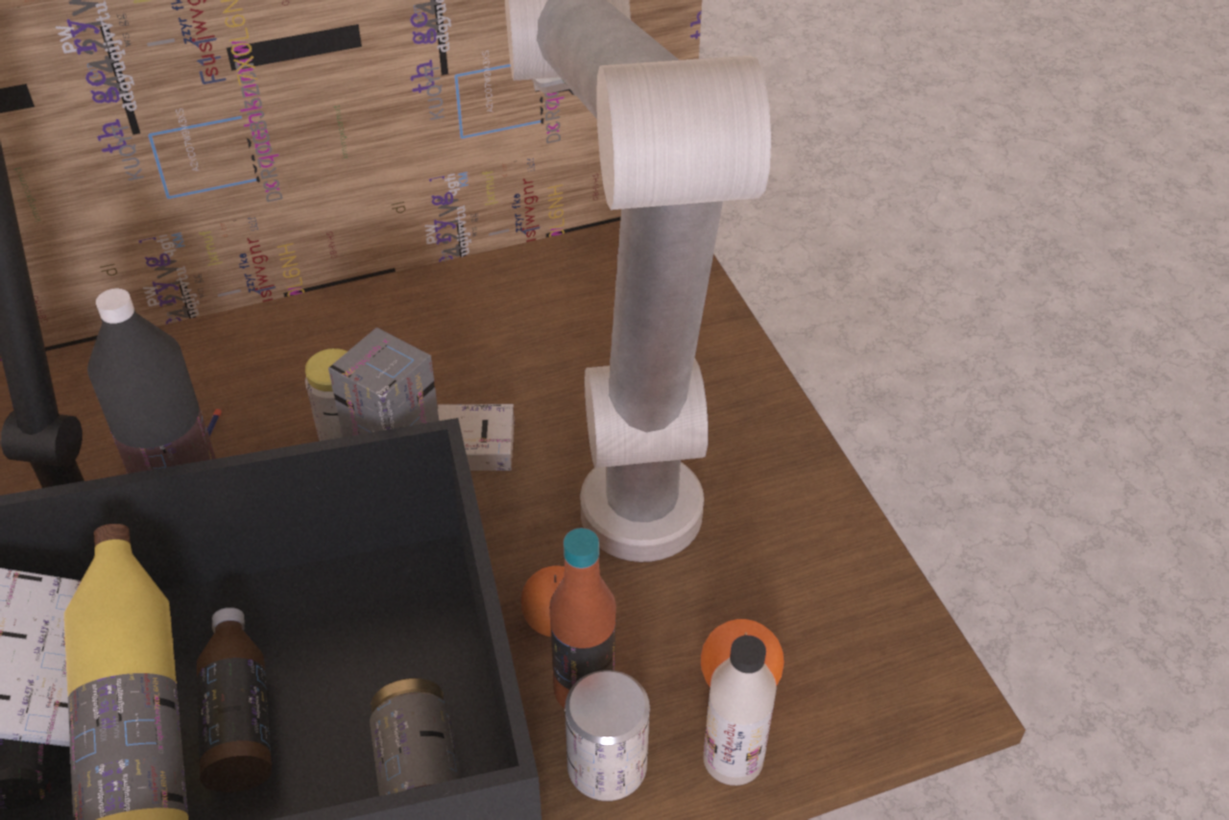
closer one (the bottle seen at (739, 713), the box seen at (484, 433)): the bottle
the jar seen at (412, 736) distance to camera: 1.17 metres
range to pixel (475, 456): 1.47 metres
